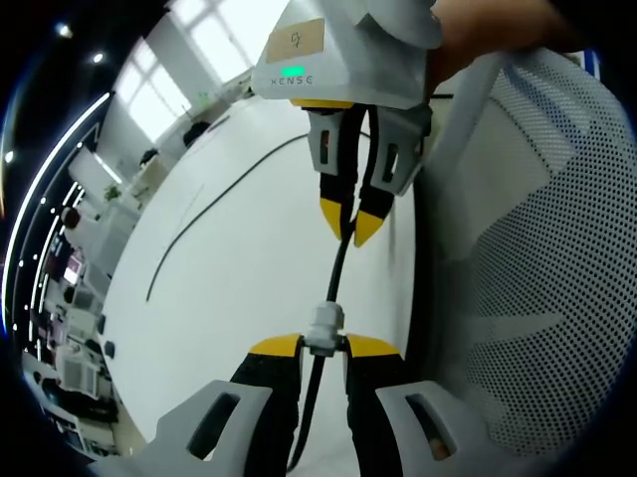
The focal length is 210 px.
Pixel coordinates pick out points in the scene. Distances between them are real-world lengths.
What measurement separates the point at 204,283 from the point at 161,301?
0.531ft

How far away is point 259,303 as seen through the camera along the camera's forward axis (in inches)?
10.53

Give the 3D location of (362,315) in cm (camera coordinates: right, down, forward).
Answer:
(4.3, 8.0, 21.3)

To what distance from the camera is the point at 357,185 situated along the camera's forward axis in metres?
0.315

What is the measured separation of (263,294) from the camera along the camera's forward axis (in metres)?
0.273

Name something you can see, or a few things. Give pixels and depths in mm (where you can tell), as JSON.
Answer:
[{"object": "thin black cable", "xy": [338, 269]}, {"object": "white tabletop", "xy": [230, 229], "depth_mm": 378}, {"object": "small white cable gland", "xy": [325, 329]}]

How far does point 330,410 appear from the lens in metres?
0.165

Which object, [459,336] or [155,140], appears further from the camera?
[155,140]

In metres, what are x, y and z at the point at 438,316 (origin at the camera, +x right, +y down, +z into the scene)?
(0.123, 0.080, 0.189)

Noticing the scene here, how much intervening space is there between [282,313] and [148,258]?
54.5 cm

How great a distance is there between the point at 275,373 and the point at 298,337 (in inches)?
1.20

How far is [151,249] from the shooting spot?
0.509 m

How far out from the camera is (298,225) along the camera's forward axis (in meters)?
0.317

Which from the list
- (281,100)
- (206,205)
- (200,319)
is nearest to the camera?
(200,319)

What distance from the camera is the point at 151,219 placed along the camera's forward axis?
0.659 meters

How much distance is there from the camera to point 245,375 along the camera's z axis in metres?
0.067

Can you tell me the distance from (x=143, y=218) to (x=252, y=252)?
87.0cm

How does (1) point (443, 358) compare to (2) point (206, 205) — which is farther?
(2) point (206, 205)
